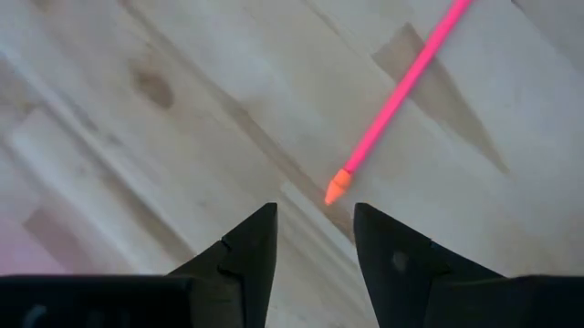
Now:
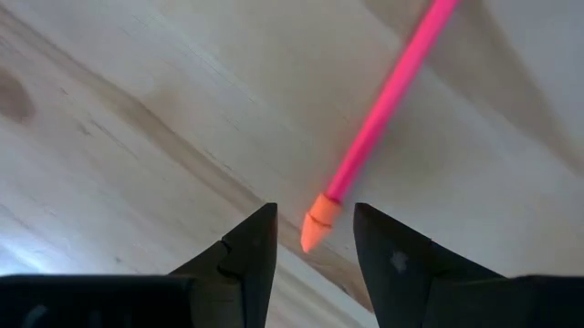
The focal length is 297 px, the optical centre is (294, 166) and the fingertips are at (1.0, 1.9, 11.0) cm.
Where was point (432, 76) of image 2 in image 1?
[414, 106]
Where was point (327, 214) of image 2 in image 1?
[345, 181]
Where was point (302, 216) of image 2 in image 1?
[328, 182]
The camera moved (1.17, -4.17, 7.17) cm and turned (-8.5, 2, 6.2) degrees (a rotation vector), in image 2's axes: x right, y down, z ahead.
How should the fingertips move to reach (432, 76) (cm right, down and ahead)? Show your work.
Match in image 1: (414, 106)
Lens distortion: small
With the camera's turn undone = (414, 106) rotated by (8.5, -2, -6.2) degrees = (397, 47)
Parallax in x = 397 − 432 = -35 px
Pixels from centre = 397 − 294 = 103 px
Depth = (focal length × move right − pixels from centre × move ahead) ÷ parallax = (297 × 1.17 − 103 × 7.17) ÷ (-35) = (347.49 − 738.51) ÷ (-35) = -391.02 ÷ (-35) = 11.2 cm
Right of the camera = (x − centre x) × depth ÷ focal length = (432 − 294) × 11.2 ÷ 297 = 5.2 cm
Down from the camera = (y − centre y) × depth ÷ focal length = (76 − 166) × 11.2 ÷ 297 = -3.4 cm
Offset = (right, down, depth) − fingertips = (5.2, -3.4, 11.2) − (1.0, 1.9, 11.0) = (4.2, -5.3, 0.2) cm
Would the fingertips close on that exact spot? no
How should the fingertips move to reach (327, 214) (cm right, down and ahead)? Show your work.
Match in image 1: (345, 181)
Lens distortion: small
With the camera's turn undone = (345, 181) rotated by (8.5, -2, -6.2) degrees = (334, 132)
Parallax in y = 132 − 214 = -82 px
Pixels from centre = 132 − 166 = -34 px
Depth = (focal length × move down − pixels from centre × move ahead) ÷ parallax = (297 × (-4.17) − (-34) × 7.17) ÷ (-82) = (-1238.49 − (-243.78)) ÷ (-82) = -994.71 ÷ (-82) = 12.1 cm
Right of the camera = (x − centre x) × depth ÷ focal length = (327 − 294) × 12.1 ÷ 297 = 1.3 cm
Down from the camera = (y − centre y) × depth ÷ focal length = (214 − 166) × 12.1 ÷ 297 = 2.0 cm
Offset = (right, down, depth) − fingertips = (1.3, 2.0, 12.1) − (1.0, 1.9, 11.0) = (0.3, 0.1, 1.1) cm
Would the fingertips close on that exact spot? maybe
